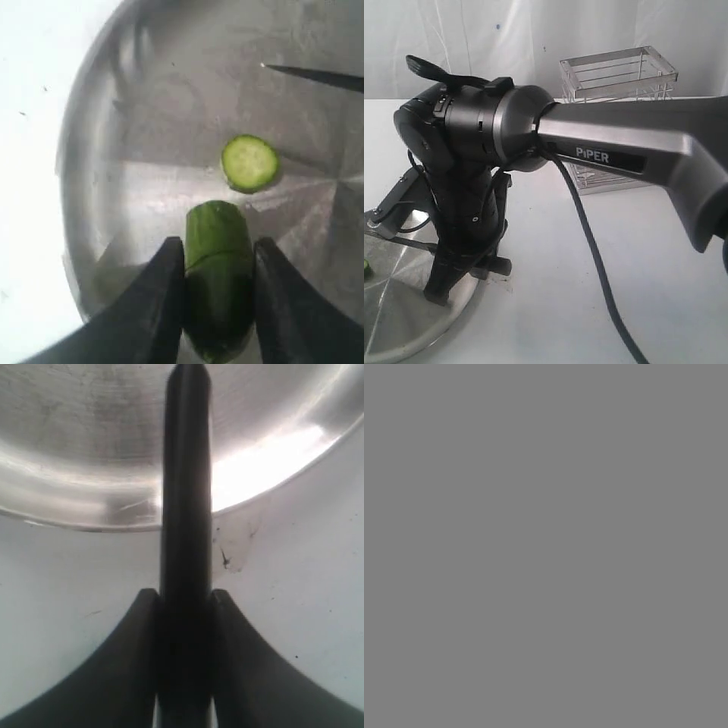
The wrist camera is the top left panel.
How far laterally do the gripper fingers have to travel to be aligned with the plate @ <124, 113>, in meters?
Looks like 0.045 meters to the left.

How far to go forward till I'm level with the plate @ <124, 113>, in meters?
0.077 meters from the fingertips.

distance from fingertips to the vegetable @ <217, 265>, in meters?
My estimate: 0.015 meters.

